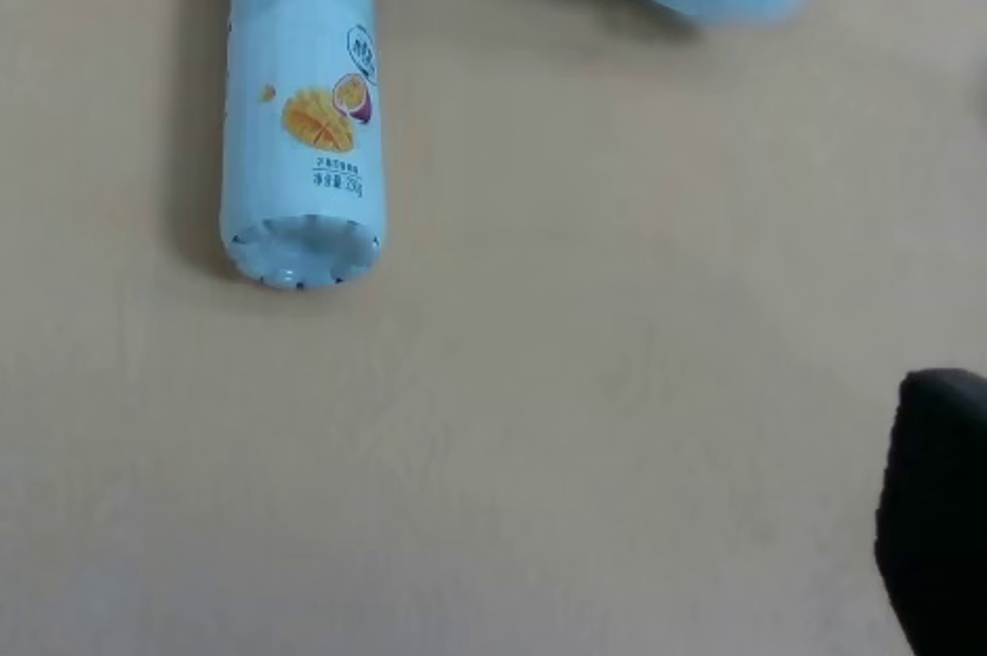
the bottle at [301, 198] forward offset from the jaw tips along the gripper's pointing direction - 23.4 cm
